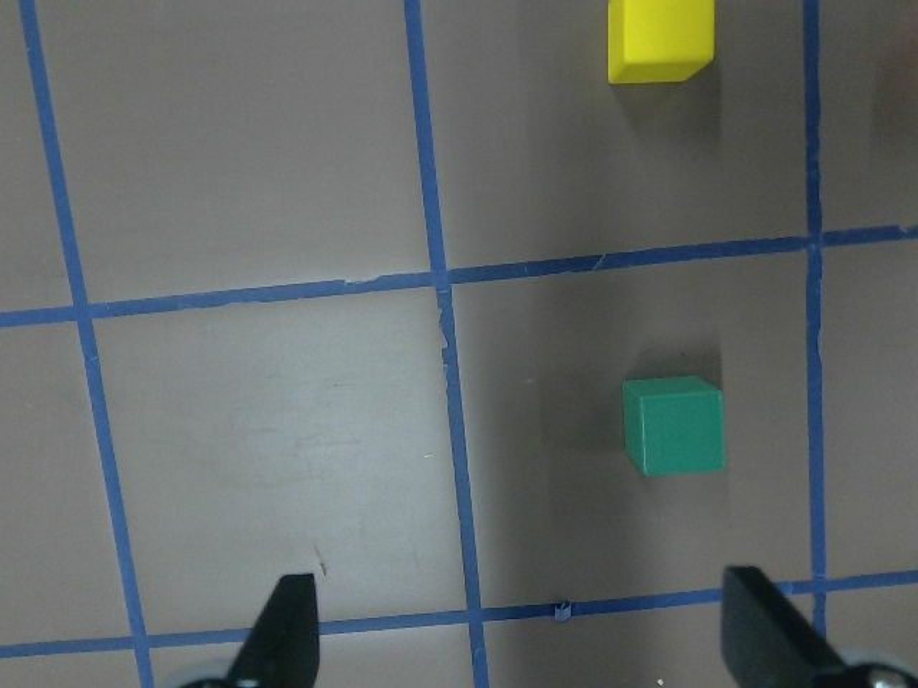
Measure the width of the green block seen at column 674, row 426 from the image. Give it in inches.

2.4 inches, roughly.

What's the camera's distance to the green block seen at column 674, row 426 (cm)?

It's roughly 39.7 centimeters from the lens.

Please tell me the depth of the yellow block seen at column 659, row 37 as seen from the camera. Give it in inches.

Around 14.4 inches.

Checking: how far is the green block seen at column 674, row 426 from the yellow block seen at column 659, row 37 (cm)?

Just about 22.0 centimeters.

